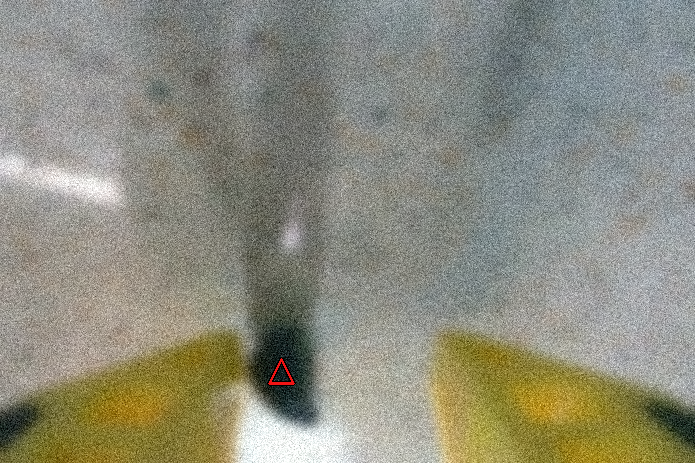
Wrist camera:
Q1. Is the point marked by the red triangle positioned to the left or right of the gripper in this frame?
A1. left

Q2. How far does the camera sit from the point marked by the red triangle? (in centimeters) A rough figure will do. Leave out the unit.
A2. 9

